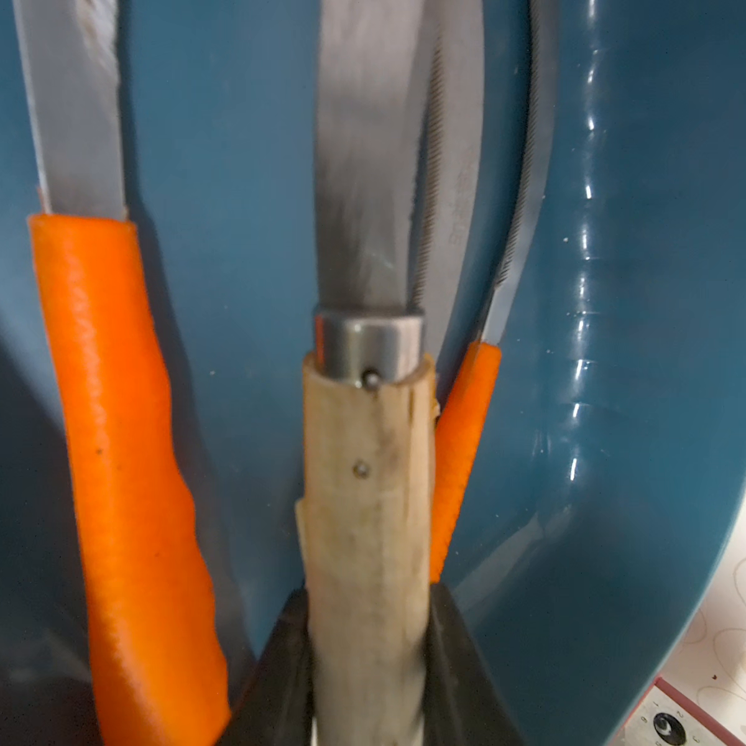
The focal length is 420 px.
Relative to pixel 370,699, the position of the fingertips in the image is higher.
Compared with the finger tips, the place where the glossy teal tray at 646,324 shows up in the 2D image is higher.
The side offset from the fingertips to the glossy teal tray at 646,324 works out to 4 inches to the right.
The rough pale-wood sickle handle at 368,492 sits 2 inches from the gripper's fingertips.
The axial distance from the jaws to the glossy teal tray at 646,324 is 4 inches.
